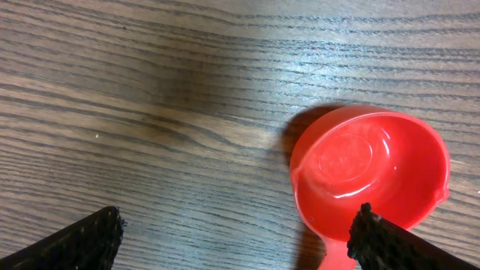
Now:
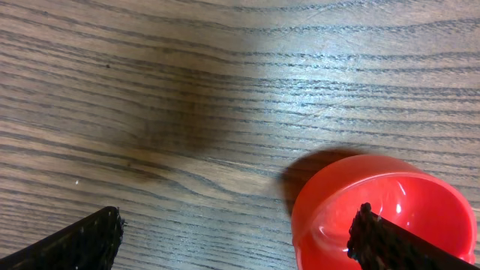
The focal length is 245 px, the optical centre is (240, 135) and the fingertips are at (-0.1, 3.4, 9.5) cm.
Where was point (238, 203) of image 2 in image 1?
[242, 155]
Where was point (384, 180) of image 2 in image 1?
[370, 125]
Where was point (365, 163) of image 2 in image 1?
[355, 110]
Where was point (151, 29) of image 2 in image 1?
out of view
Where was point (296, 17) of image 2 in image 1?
out of view
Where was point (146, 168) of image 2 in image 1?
[159, 123]
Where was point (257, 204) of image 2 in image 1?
[259, 156]
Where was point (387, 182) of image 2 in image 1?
[373, 128]
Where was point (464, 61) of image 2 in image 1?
[448, 23]
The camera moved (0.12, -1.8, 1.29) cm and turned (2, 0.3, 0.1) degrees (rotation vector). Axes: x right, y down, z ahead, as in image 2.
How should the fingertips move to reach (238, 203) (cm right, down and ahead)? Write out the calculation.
Match in image 1: (242, 155)
Lens distortion: small
With the camera's turn undone = (242, 155) rotated by (-2, -0.3, -0.1) degrees = (241, 164)
Disparity in y = 164 - 203 = -39 px
Pixels from centre = 164 - 135 = 29 px
Depth = (focal length * move down - pixels from centre * move ahead) / disparity = (245 * (-1.8) - 29 * 1.29) / (-39) = (-441 - 37.41) / (-39) = -478.41 / (-39) = 12.3 cm
Right of the camera = (x - centre x) * depth / focal length = (238 - 240) * 12.3 / 245 = -0.1 cm
Down from the camera = (y - centre y) * depth / focal length = (203 - 135) * 12.3 / 245 = 3.4 cm
Offset = (right, down, depth) - fingertips = (-0.1, 3.4, 12.3) - (-0.1, 3.4, 9.5) = (0.0, 0.0, 2.8) cm
Would the fingertips close on that exact spot? no
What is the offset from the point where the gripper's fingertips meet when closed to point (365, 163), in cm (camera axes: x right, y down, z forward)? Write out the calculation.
Match in image 1: (355, 110)
Lens distortion: small
With the camera's turn undone = (355, 110) rotated by (-2, -0.3, -0.1) degrees = (353, 118)
Disparity in y = 118 - 163 = -45 px
Pixels from centre = 118 - 135 = -17 px
Depth = (focal length * move down - pixels from centre * move ahead) / disparity = (245 * (-1.8) - (-17) * 1.29) / (-45) = (-441 - (-21.93)) / (-45) = -419.07 / (-45) = 9.3 cm
Right of the camera = (x - centre x) * depth / focal length = (365 - 240) * 9.3 / 245 = 4.7 cm
Down from the camera = (y - centre y) * depth / focal length = (163 - 135) * 9.3 / 245 = 1.1 cm
Offset = (right, down, depth) - fingertips = (4.7, 1.1, 9.3) - (-0.1, 3.4, 9.5) = (4.8, -2.3, -0.2) cm
Would the fingertips close on that exact spot? no
